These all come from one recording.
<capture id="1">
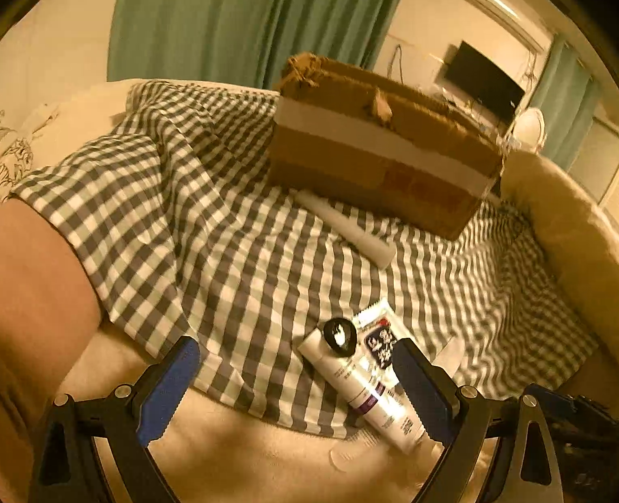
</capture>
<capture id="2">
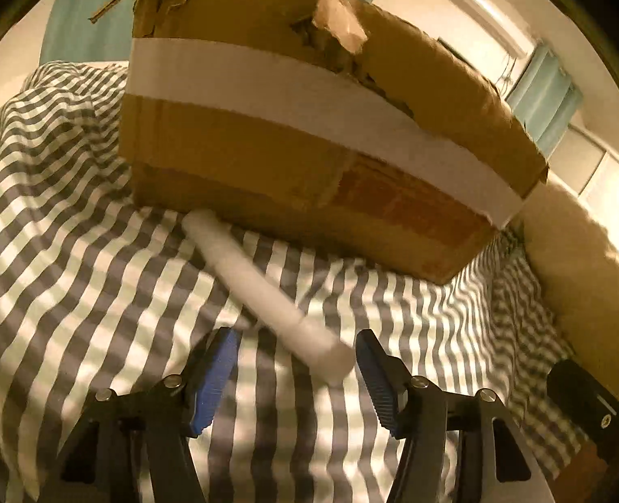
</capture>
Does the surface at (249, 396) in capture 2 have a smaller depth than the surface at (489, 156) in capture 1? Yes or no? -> yes
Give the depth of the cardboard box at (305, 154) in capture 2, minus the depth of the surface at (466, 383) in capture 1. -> -2.2 inches
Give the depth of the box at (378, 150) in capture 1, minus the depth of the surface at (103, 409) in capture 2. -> 7.1 inches
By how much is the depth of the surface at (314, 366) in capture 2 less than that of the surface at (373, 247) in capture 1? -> 5.0 inches
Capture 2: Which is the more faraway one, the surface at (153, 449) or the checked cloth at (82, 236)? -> the checked cloth at (82, 236)
